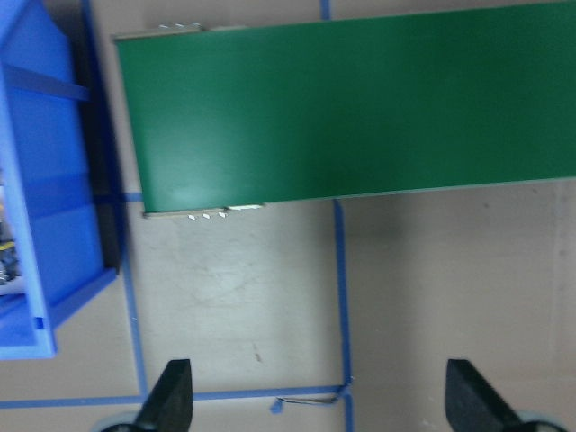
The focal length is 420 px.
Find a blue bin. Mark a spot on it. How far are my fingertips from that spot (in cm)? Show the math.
Where the fingertips would meet: pixel (322, 367), depth ≈ 16.0 cm
Blue bin: pixel (49, 209), depth ≈ 36.0 cm
Forward = object depth - fingertip depth = 36.0 - 16.0 = 20.0 cm
Right of the fingertips ≈ -22.1 cm
Down from the fingertips ≈ -6.5 cm
Straight-line distance = √(forward² + right² + down²) = √(20.0² + (-22.1)² + (-6.5)²) = 30.5 cm
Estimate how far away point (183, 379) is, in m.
0.13
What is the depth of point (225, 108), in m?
0.37
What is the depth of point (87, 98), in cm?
42.3
